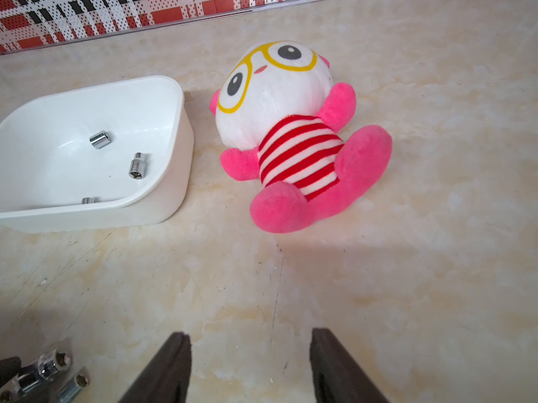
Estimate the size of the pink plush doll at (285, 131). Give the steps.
Physical size ≈ 16.4 cm
Opposite edges: (235, 67), (345, 208)
Apparent size = √((345 − 235)² + (208 − 67)²) = 179 px
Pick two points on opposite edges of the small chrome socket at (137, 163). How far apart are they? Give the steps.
Physical size ≈ 3.3 cm
Opposite edges: (136, 179), (139, 152)
Apparent size = √((139 − 136)² + (179 − 152)²) = 27 px
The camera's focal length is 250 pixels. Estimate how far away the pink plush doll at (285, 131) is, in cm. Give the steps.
Distance = focal length × physical size ÷ apparent size = 250 × 16.4 ÷ 179 = 22.9 cm
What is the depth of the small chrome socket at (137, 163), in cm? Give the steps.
Distance = focal length × physical size ÷ apparent size = 250 × 3.3 ÷ 27 = 30.6 cm
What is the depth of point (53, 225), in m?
0.263
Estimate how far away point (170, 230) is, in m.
0.271
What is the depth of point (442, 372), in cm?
17.6
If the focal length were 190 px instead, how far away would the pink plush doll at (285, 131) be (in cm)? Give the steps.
Distance = focal length × physical size ÷ apparent size = 190 × 16.4 ÷ 179 = 17.4 cm
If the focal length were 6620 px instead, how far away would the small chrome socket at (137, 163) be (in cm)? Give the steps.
Distance = focal length × physical size ÷ apparent size = 6620 × 3.3 ÷ 27 = 809.1 cm
